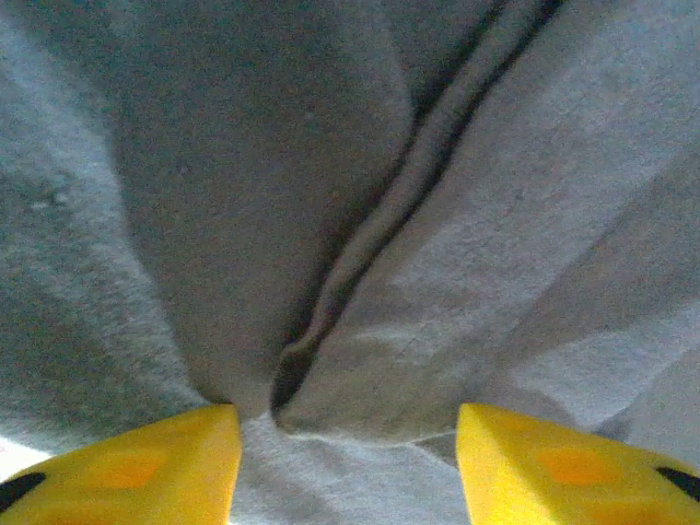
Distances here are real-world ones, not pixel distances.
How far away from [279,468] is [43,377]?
2.49 inches

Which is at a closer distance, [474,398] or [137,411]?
[137,411]

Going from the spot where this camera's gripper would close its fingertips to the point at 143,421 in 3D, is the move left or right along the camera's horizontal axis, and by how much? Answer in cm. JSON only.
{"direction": "left", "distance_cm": 4.3}

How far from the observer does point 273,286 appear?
7.8 cm

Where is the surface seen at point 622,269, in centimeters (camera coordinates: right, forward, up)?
(6.1, 9.3, -0.1)

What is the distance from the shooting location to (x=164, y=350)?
82mm

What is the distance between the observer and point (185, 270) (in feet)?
0.238

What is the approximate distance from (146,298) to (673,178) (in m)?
0.100

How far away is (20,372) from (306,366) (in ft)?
0.173

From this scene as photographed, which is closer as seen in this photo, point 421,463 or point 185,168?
point 185,168

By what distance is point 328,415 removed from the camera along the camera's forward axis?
99 mm

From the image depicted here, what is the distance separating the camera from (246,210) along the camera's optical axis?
0.068m

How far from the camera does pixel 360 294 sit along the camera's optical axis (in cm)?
8.1

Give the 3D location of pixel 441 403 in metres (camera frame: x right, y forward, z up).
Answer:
(0.025, 0.108, -0.035)

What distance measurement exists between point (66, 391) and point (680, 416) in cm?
18.5

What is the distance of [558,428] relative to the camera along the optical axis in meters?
0.076

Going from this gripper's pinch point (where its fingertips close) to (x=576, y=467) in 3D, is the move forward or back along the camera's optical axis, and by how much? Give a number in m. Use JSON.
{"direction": "back", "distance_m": 0.022}

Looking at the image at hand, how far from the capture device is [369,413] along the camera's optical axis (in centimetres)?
10.3

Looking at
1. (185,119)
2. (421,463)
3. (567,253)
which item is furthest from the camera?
(421,463)

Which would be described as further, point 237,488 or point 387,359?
point 237,488

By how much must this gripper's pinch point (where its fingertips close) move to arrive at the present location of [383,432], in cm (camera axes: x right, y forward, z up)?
(0.9, 1.4, -0.7)

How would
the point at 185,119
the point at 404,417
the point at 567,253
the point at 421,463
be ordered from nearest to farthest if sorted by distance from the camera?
the point at 185,119 < the point at 567,253 < the point at 404,417 < the point at 421,463

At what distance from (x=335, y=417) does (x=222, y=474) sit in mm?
28

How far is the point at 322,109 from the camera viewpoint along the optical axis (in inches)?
2.39

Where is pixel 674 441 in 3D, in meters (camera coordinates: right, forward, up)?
(0.123, 0.158, -0.066)

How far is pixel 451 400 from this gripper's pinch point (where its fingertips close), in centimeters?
3.0

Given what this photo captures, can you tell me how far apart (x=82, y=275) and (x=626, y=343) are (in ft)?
0.393
